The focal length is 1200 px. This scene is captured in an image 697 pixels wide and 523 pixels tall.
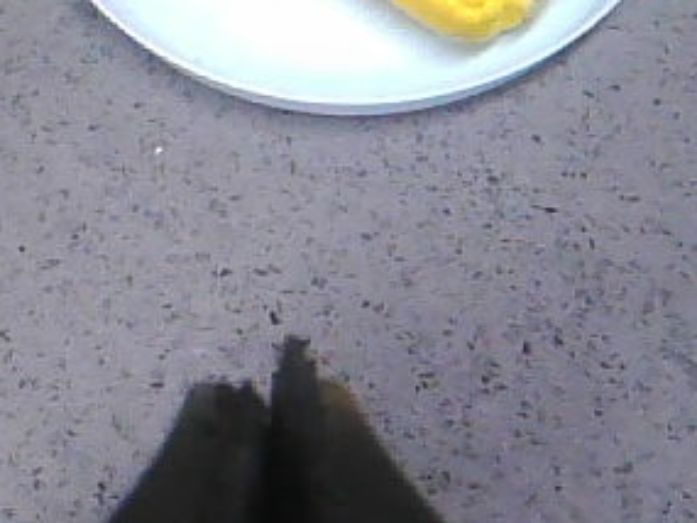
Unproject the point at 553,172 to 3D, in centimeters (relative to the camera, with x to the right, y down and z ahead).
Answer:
(5.3, -2.3, 31.6)

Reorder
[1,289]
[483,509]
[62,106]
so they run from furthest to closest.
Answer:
1. [62,106]
2. [1,289]
3. [483,509]

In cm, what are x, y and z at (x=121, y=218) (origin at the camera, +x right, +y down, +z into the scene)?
(-5.9, -1.1, 31.0)

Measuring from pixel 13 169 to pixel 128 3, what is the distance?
5.5 centimetres

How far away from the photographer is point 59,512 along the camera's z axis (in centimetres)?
27.7

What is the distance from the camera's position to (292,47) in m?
0.327

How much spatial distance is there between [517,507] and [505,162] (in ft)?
0.296

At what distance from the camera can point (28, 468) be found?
0.281m

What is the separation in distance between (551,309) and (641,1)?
0.099m

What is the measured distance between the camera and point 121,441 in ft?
0.933

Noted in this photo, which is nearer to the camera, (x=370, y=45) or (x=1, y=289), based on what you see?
(x=1, y=289)

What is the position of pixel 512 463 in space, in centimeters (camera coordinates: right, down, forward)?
(3.8, 4.6, 28.3)

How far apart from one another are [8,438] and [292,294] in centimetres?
7.7

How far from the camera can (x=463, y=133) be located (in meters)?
0.321

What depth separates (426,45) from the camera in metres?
0.327

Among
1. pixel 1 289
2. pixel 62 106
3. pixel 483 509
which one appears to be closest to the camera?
pixel 483 509

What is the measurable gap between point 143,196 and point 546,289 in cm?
10.6

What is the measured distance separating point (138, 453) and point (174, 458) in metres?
0.184

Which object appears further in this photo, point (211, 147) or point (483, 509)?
point (211, 147)

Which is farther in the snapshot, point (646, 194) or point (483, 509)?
point (646, 194)

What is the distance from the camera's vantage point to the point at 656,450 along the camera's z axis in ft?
0.935

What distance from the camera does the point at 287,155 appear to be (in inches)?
12.52

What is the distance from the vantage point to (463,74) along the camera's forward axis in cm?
31.9
